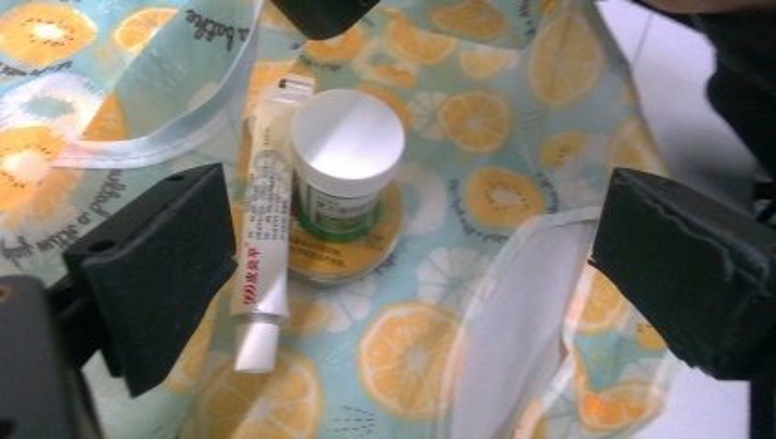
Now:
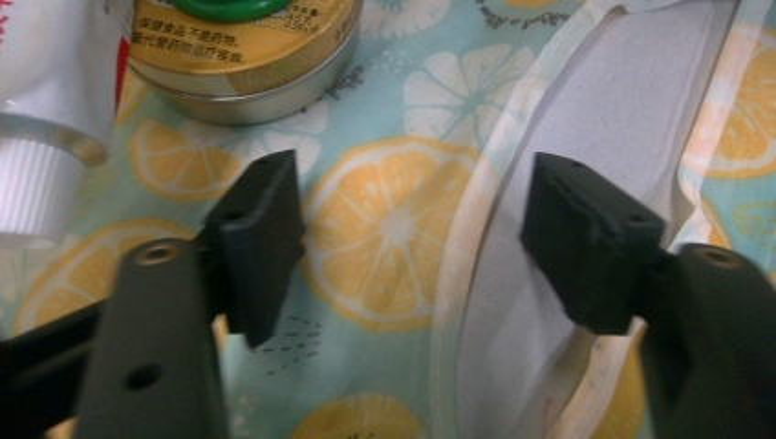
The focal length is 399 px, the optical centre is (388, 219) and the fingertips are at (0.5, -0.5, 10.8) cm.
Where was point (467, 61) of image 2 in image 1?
[453, 255]
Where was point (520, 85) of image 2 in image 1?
[482, 280]
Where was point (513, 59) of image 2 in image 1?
[478, 261]
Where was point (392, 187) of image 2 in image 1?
[411, 332]
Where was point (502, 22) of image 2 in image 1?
[472, 231]
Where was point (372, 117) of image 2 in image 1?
[400, 287]
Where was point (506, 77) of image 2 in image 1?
[475, 273]
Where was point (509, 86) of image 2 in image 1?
[477, 280]
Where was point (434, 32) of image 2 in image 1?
[435, 234]
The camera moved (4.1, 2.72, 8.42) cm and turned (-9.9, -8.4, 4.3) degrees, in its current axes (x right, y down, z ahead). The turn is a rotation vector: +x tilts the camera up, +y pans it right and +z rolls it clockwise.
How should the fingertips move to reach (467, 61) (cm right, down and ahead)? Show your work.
In image 1: (453, 255)
Lens distortion: small
With the camera's turn undone = (453, 255) rotated by (9.9, 8.4, -4.3) degrees = (515, 178)
Parallax in y = 178 - 61 = 117 px
Pixels from centre = 178 - 219 = -41 px
Depth = (focal length * move down - pixels from centre * move ahead) / parallax = (399 * 2.72 - (-41) * 8.42) / 117 = (1085.28 - (-345.22)) / 117 = 1430.5 / 117 = 12.2 cm
Right of the camera = (x - centre x) * depth / focal length = (467 - 388) * 12.2 / 399 = 2.4 cm
Down from the camera = (y - centre y) * depth / focal length = (61 - 219) * 12.2 / 399 = -4.8 cm
From the fingertips = (right, down, depth) - fingertips = (2.4, -4.8, 12.2) - (0.5, -0.5, 10.8) = (1.9, -4.3, 1.4) cm
Between the fingers? no
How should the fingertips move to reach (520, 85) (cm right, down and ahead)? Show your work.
In image 1: (482, 280)
Lens distortion: small
With the camera's turn undone = (482, 280) rotated by (9.9, 8.4, -4.3) degrees = (547, 202)
Parallax in y = 202 - 85 = 117 px
Pixels from centre = 202 - 219 = -17 px
Depth = (focal length * move down - pixels from centre * move ahead) / parallax = (399 * 2.72 - (-17) * 8.42) / 117 = (1085.28 - (-143.14)) / 117 = 1228.42 / 117 = 10.5 cm
Right of the camera = (x - centre x) * depth / focal length = (520 - 388) * 10.5 / 399 = 3.5 cm
Down from the camera = (y - centre y) * depth / focal length = (85 - 219) * 10.5 / 399 = -3.5 cm
From the fingertips = (right, down, depth) - fingertips = (3.5, -3.5, 10.5) - (0.5, -0.5, 10.8) = (3.0, -3.0, -0.3) cm
Between the fingers? no
